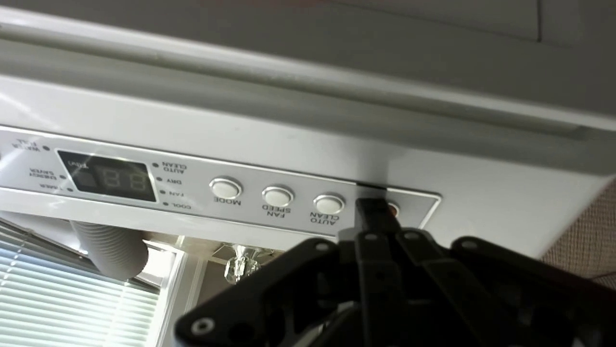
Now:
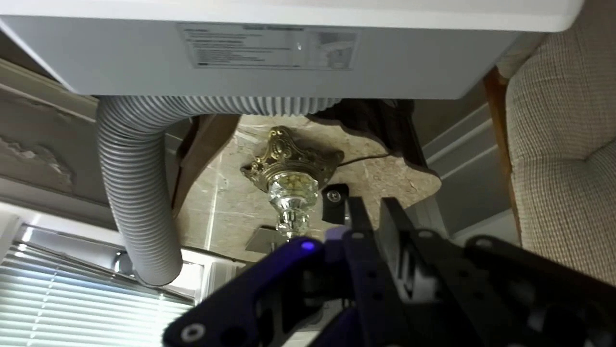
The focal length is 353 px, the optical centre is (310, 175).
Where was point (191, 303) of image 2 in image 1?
[155, 292]
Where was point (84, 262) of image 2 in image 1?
[51, 242]
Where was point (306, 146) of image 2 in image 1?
hidden
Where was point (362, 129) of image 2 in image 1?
hidden
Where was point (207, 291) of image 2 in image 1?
[175, 280]
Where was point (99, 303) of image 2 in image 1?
[61, 285]
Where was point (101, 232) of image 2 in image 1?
hidden
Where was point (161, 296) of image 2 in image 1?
[127, 282]
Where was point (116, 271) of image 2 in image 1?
[84, 253]
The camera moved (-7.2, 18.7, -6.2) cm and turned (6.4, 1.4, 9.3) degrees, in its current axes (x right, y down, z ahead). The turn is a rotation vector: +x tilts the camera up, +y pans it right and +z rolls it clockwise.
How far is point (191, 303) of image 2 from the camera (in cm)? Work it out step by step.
Match in image 1: (155, 292)
Lens distortion: small
Without the rotation = (155, 292) rotated by (-6.4, -1.4, -9.3) degrees = (162, 365)
Parallax in y = 365 - 303 = 62 px
Pixels from centre = 365 - 175 = 190 px
Depth = (focal length × move down - pixels from centre × move ahead) / parallax = (353 × 18.7 - 190 × (-6.2)) / 62 = (6601.1 - (-1178)) / 62 = 7779.1 / 62 = 125.5 cm
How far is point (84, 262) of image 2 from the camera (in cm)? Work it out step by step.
Match in image 1: (51, 242)
Lens distortion: small
Without the rotation = (51, 242) rotated by (-6.4, -1.4, -9.3) degrees = (46, 330)
Parallax in y = 330 - 262 = 68 px
Pixels from centre = 330 - 175 = 155 px
Depth = (focal length × move down - pixels from centre × move ahead) / parallax = (353 × 18.7 - 155 × (-6.2)) / 68 = (6601.1 - (-961)) / 68 = 7562.1 / 68 = 111.2 cm
